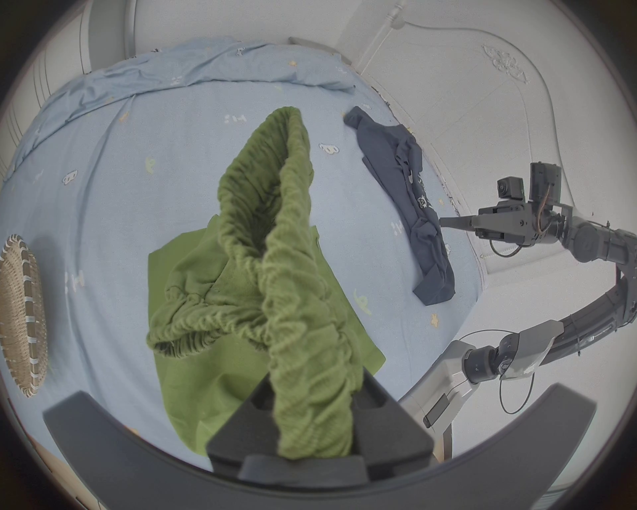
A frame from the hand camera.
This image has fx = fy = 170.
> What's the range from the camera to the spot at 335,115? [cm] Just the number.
43.7
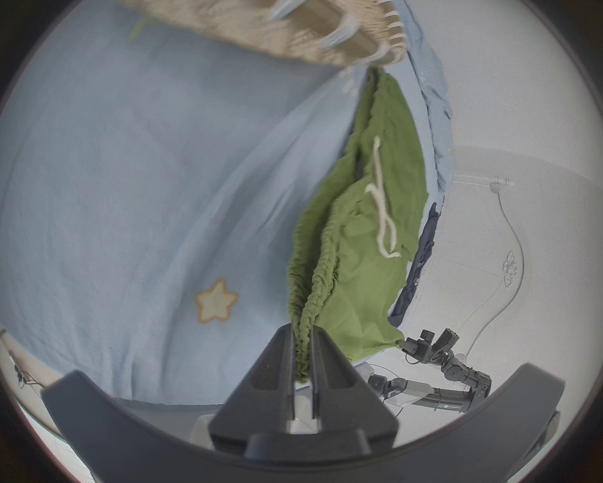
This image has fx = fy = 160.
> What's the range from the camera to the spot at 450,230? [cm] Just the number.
85.6
